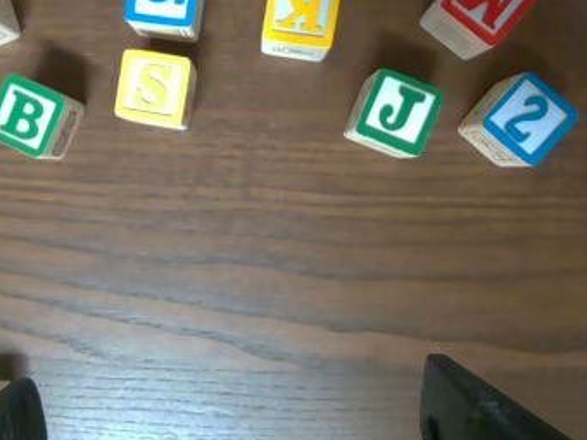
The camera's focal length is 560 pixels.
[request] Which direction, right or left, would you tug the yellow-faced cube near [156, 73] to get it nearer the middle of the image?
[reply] right
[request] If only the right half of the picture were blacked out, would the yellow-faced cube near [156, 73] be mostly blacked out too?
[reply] no
